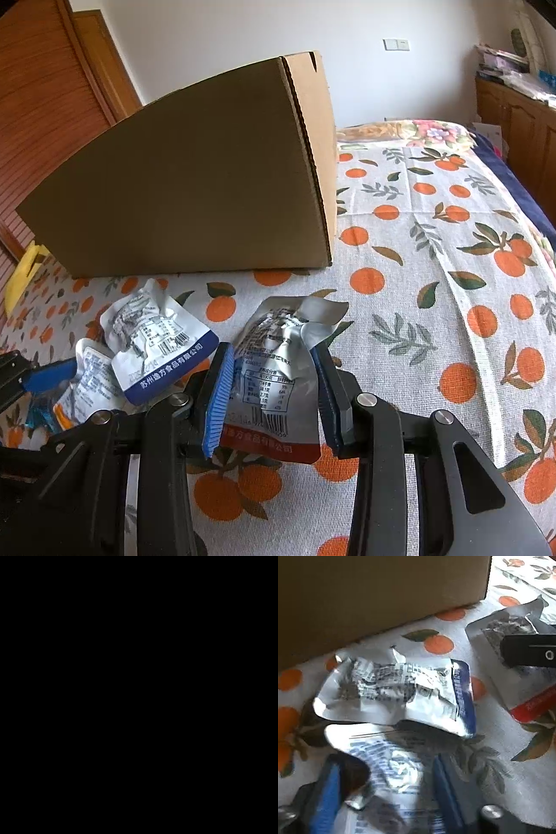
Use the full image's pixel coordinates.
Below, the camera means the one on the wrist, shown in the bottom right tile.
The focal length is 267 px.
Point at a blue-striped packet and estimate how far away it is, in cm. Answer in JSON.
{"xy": [397, 692], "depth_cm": 13.7}
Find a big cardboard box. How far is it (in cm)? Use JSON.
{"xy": [289, 588], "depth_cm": 13.8}
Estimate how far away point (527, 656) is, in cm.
13.6
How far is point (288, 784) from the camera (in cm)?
13.0
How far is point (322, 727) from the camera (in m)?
0.151
